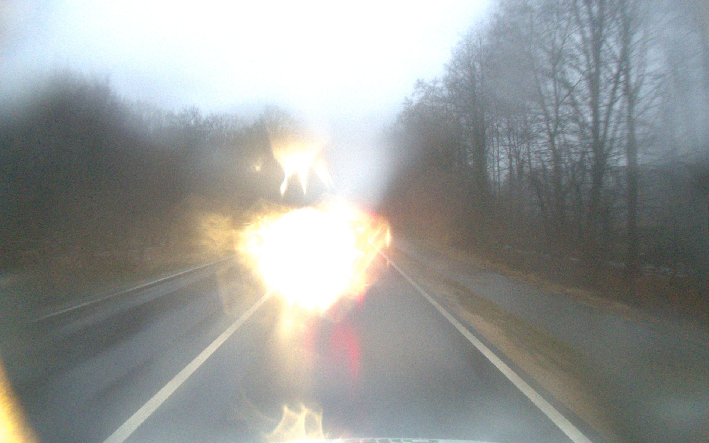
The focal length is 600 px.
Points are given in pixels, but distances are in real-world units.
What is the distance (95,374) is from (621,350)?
6.40m

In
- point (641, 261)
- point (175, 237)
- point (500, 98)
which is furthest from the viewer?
point (175, 237)

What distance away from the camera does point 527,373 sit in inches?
264

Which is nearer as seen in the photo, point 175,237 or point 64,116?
point 64,116

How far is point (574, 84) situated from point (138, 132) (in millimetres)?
21702

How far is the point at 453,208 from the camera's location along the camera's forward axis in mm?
54814

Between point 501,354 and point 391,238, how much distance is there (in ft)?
92.0

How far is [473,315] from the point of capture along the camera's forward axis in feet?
32.7

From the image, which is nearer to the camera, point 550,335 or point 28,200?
point 550,335

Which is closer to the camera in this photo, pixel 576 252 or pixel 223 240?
pixel 576 252

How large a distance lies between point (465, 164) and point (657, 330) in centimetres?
2880

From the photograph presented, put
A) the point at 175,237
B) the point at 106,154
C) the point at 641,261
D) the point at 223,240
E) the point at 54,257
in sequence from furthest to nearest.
1. the point at 223,240
2. the point at 175,237
3. the point at 106,154
4. the point at 54,257
5. the point at 641,261

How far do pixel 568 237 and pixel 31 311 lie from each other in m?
20.7

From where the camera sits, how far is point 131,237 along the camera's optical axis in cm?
2955

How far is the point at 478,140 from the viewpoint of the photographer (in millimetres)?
37668

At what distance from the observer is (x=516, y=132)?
2734cm

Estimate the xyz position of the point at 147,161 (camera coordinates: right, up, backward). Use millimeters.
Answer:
(-11268, 2827, -31639)

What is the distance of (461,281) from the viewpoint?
15.8m

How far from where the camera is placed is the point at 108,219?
27.6m

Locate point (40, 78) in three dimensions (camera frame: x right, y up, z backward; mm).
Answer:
(-15783, 6569, -29430)

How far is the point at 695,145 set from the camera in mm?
19971

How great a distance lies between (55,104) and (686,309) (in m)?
28.2

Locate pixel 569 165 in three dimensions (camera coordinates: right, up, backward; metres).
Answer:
(9.77, 2.33, -27.80)
